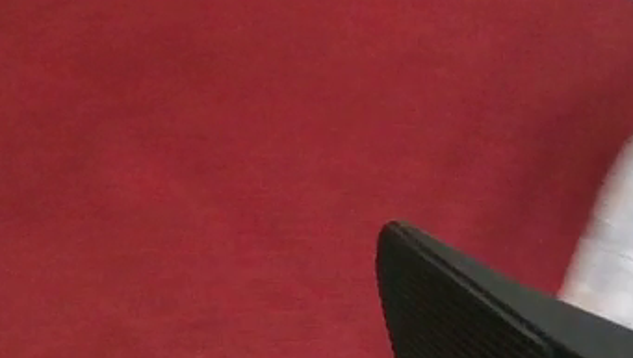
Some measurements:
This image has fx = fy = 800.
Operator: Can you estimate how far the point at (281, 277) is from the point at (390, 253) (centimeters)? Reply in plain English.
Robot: Straight-line distance, the point at (390, 253) to the point at (281, 277): 20.4 centimeters.
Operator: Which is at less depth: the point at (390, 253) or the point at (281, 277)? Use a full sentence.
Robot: Out of the point at (390, 253) and the point at (281, 277), closest to the camera is the point at (390, 253).
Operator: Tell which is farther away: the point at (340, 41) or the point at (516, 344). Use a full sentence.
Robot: Of the point at (340, 41) and the point at (516, 344), the more distant from the viewpoint is the point at (340, 41).
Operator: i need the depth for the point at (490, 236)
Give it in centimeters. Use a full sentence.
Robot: Looking through the camera, the point at (490, 236) is about 46.3 centimeters away.
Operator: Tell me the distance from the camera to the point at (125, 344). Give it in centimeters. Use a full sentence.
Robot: Seen from the camera, the point at (125, 344) lies at a depth of 29.4 centimeters.
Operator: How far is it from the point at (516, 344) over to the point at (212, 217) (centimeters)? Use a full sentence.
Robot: The distance separating the point at (516, 344) and the point at (212, 217) is roughly 21.5 centimeters.
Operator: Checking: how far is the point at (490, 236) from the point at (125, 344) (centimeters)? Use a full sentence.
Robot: The real-world distance between the point at (490, 236) and the point at (125, 344) is approximately 23.6 centimeters.
